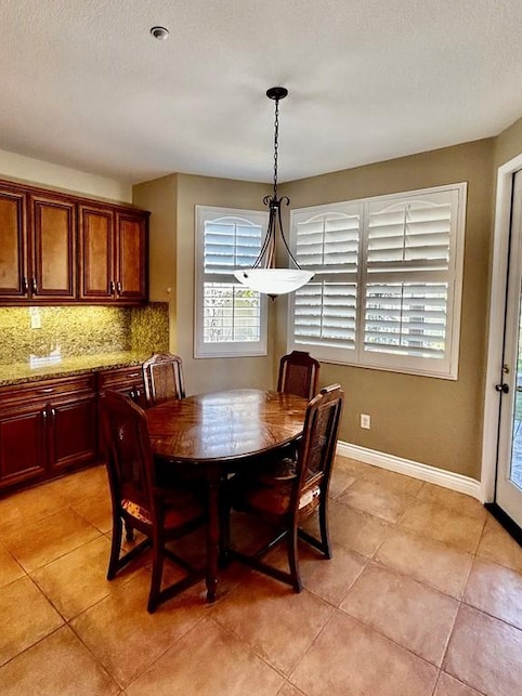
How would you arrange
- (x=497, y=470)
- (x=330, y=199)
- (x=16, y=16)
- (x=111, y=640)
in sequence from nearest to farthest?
(x=16, y=16) < (x=111, y=640) < (x=497, y=470) < (x=330, y=199)

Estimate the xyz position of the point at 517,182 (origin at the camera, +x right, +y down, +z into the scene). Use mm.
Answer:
(1728, -1143, 2616)

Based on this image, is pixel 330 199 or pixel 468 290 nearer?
pixel 468 290

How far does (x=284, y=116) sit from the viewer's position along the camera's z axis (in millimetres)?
2346

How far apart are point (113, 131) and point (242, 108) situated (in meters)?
1.00

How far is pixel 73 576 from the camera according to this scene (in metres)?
2.10

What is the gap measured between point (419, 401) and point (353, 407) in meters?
0.59

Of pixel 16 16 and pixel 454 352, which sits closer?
pixel 16 16

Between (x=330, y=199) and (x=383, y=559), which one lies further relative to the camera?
(x=330, y=199)

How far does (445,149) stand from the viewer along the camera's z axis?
116 inches

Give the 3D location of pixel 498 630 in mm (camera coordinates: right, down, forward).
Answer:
(1083, 1287, 1944)

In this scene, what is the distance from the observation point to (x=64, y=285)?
127 inches

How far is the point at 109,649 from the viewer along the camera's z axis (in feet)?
5.56

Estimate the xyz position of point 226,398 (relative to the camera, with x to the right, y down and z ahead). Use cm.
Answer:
(-26, 35, 277)

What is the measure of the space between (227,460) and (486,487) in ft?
7.27

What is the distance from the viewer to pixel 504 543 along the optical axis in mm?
2582

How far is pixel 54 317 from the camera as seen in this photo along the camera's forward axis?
3425 mm

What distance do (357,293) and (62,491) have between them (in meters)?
2.97

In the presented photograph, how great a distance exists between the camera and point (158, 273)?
374 centimetres

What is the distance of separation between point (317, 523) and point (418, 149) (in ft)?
9.61

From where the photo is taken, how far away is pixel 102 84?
6.28 ft

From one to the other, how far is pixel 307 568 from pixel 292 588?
0.63 feet

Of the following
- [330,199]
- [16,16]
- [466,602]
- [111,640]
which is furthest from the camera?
[330,199]
